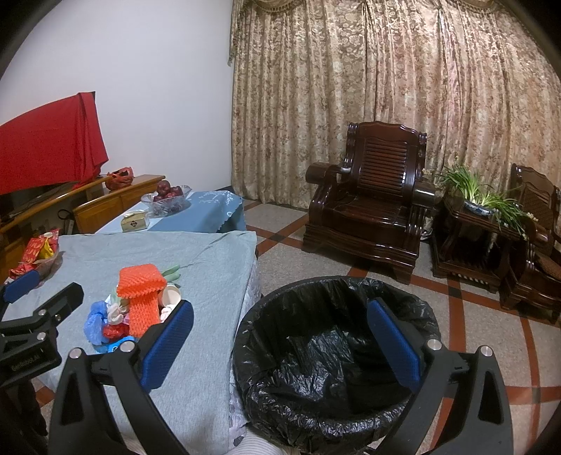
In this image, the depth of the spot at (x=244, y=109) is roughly 2.29 meters.
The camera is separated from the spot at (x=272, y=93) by 2.02 meters.
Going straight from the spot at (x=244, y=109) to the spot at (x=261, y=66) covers 0.60 meters.
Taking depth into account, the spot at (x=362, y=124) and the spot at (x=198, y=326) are 1.90 meters apart.
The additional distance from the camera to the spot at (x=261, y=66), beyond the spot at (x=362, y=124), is 0.33 meters.
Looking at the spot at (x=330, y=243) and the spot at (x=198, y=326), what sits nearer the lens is the spot at (x=198, y=326).
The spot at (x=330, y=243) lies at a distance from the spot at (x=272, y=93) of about 1.81 meters.
